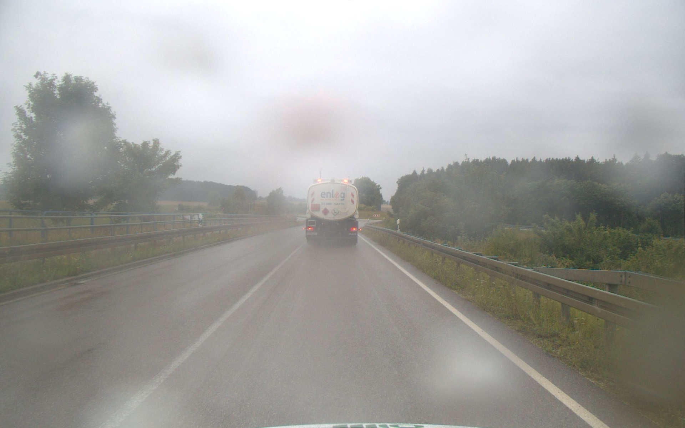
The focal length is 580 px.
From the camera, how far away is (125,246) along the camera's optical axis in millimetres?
17328

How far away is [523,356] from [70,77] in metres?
26.3

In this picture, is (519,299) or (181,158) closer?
(519,299)

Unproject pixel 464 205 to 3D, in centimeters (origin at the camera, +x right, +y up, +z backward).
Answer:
(680, 27, -3356)

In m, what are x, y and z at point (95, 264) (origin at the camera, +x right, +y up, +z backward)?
(-6.12, -1.23, -13.92)

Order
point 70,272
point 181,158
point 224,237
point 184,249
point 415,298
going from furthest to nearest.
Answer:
point 181,158, point 224,237, point 184,249, point 70,272, point 415,298

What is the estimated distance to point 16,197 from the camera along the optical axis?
1069 inches

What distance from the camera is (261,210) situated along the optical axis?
85.7 ft

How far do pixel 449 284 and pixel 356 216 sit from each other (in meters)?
13.9

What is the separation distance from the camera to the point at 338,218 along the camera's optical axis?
26.3 m

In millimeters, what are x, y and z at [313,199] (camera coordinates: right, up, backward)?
(-1588, 499, -26421)

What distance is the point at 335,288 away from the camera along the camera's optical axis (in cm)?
2615

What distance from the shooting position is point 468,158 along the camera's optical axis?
32.4 m

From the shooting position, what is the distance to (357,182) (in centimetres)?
2637

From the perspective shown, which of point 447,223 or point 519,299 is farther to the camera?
point 447,223

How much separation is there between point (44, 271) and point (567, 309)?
10.1 metres

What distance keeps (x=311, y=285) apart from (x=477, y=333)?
1894cm

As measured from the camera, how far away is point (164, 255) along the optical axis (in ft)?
62.5

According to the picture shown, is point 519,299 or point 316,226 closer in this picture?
point 519,299

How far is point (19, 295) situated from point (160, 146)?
96.6ft

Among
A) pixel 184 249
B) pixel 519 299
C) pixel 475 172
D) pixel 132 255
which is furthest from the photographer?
pixel 475 172

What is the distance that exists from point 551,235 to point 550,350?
1653 centimetres

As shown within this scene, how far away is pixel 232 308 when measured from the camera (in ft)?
29.8
